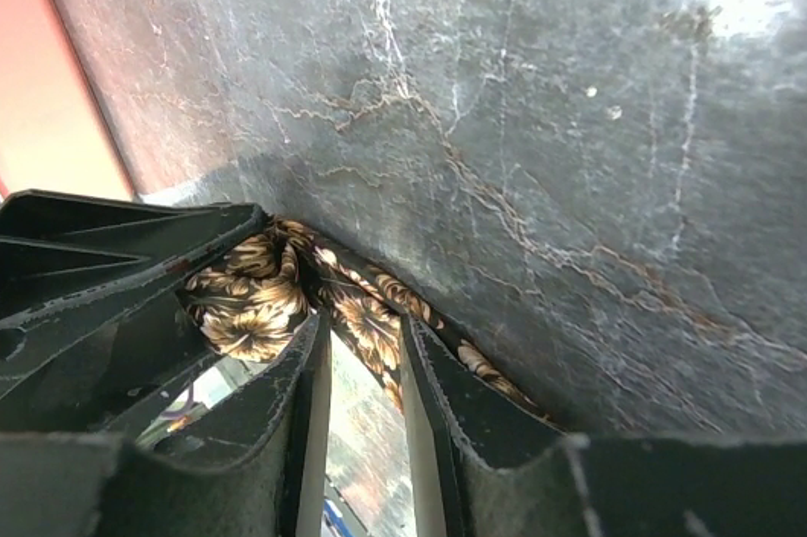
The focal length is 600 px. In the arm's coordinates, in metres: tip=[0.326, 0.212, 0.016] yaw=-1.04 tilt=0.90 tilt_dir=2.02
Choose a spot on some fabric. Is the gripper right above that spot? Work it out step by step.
Fabric: at (248, 303)
Going straight down, the gripper lands at: (391, 312)
Offset right in the picture ≈ -0.037 m
Offset up in the picture ≈ -0.015 m
Picture right, in the arm's axes = (cos(yaw), sin(yaw)) = (cos(-1.04), sin(-1.04)) = (0.506, -0.862)
Picture up, in the arm's axes = (-sin(yaw), cos(yaw)) = (0.862, 0.506)
Move = offset right × picture right + offset up × picture up = -0.037 × (0.506, -0.862) + (-0.015) × (0.862, 0.506) = (-0.032, 0.024) m
New position = tip + move = (0.326, 0.212) + (-0.032, 0.024) = (0.294, 0.236) m
Distance to move = √((-0.032)² + 0.024²) = 0.040 m
Lined up (within 0.02 m)? 0.040 ≥ 0.02, so no
